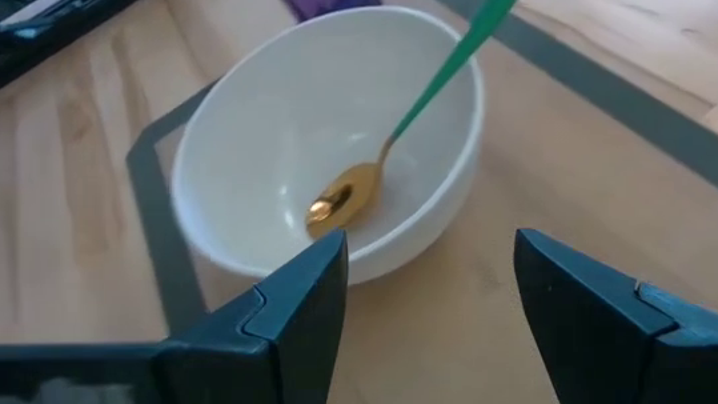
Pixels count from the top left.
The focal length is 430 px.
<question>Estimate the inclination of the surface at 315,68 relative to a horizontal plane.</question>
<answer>56°</answer>
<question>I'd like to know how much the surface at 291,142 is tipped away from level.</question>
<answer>52°</answer>
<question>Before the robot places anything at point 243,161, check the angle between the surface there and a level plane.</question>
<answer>61°</answer>
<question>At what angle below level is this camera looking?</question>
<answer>53°</answer>
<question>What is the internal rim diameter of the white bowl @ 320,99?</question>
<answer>139 mm</answer>
